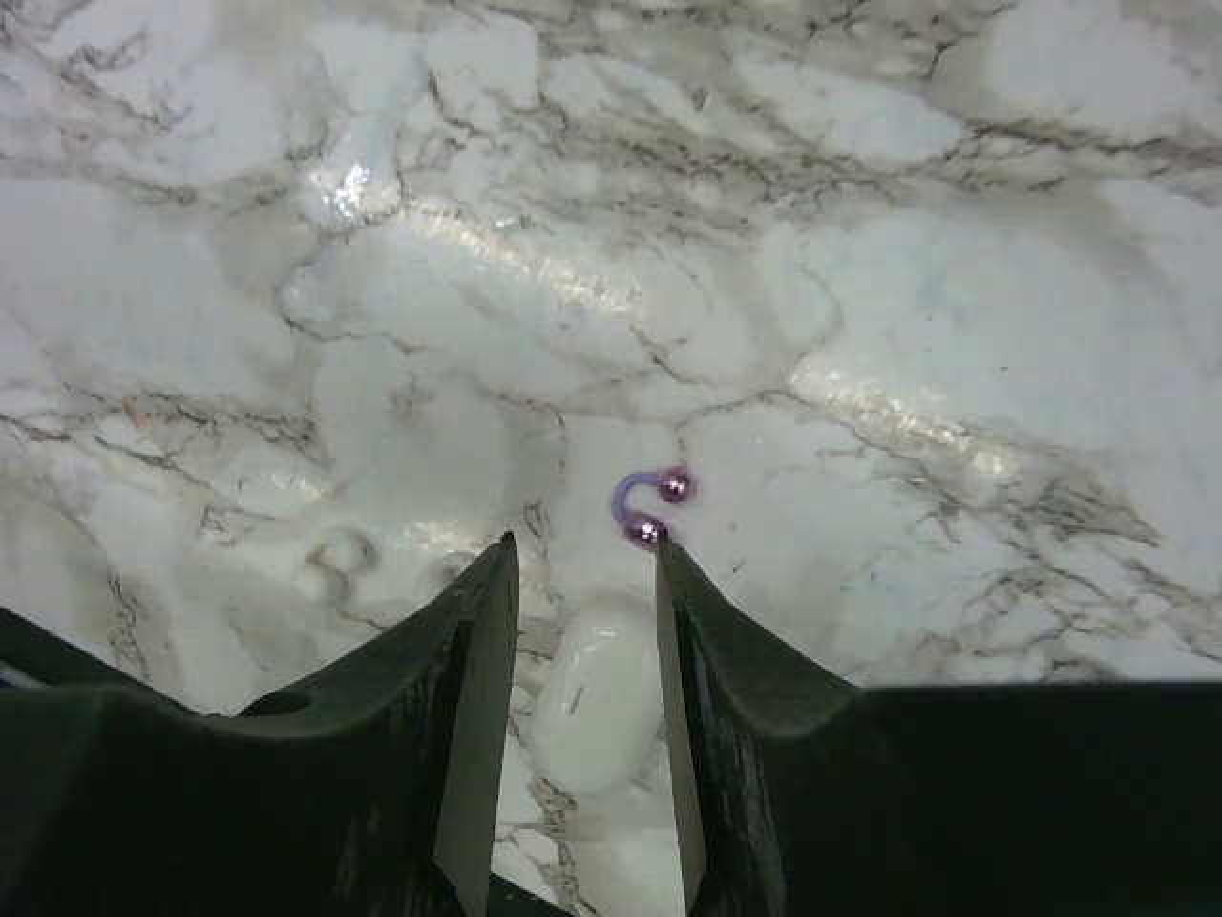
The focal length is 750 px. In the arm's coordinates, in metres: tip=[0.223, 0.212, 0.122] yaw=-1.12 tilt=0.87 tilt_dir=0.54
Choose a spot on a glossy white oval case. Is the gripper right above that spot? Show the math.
Glossy white oval case: at (596, 725)
Spot straight below the gripper: (634, 517)
Gap right in the image: about -0.011 m
Gap up in the image: about -0.065 m
Image right, in the arm's axes = (cos(yaw), sin(yaw)) = (cos(-1.12), sin(-1.12)) = (0.436, -0.900)
Image up, in the arm's axes = (-sin(yaw), cos(yaw)) = (0.900, 0.436)
Move = gap right * image right + gap up * image up = -0.011 * (0.436, -0.900) + (-0.065) * (0.900, 0.436) = (-0.063, -0.018) m
New position = tip + move = (0.223, 0.212) + (-0.063, -0.018) = (0.160, 0.194) m
Length of the move = sqrt((-0.063)^2 + (-0.018)^2) = 0.066 m
Lined up (within 0.02 m)? 0.066 >= 0.02, so no
